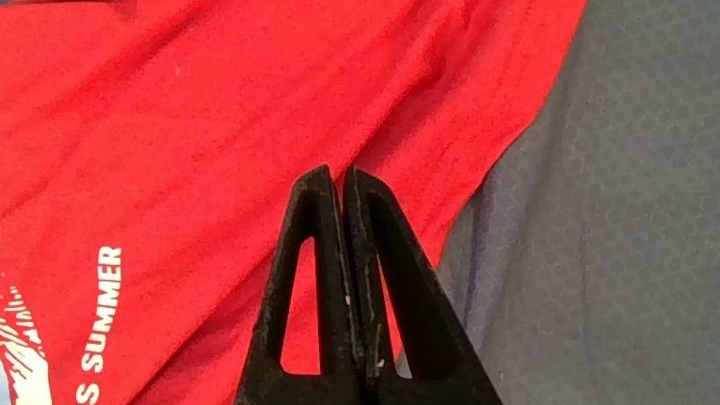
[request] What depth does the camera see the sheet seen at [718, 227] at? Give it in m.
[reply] 0.299 meters
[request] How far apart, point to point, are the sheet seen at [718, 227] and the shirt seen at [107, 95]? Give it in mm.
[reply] 293 millimeters
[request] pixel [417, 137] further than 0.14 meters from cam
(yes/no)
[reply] Yes
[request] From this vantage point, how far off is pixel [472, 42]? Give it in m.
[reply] 0.282 meters
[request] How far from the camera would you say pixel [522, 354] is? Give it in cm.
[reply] 29.9 centimeters
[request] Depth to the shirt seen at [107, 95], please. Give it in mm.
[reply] 279 millimeters
